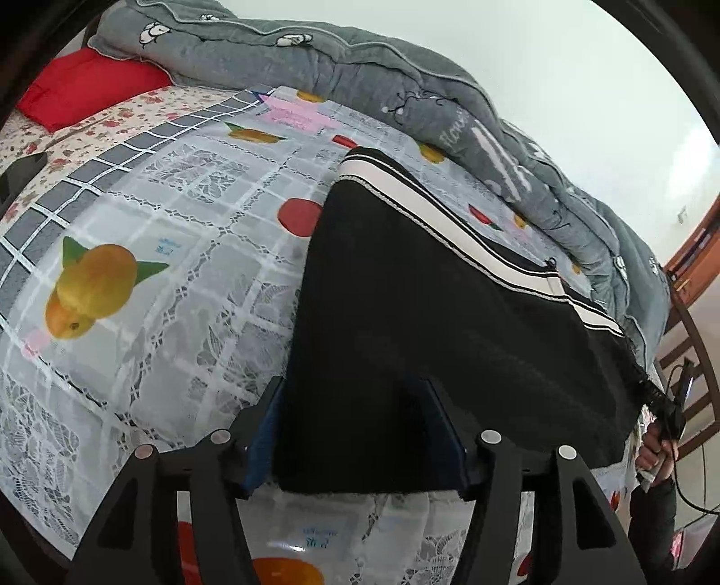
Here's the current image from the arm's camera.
Camera distance of point column 460, row 198?
419 mm
Where along the depth axis is point column 228, row 452, counting from the camera?
66 mm
Which is farther away in this picture, point column 222, row 445 or point column 300, row 290?
point column 300, row 290
What's the distance to point column 421, row 232 from the camera position?
205 mm
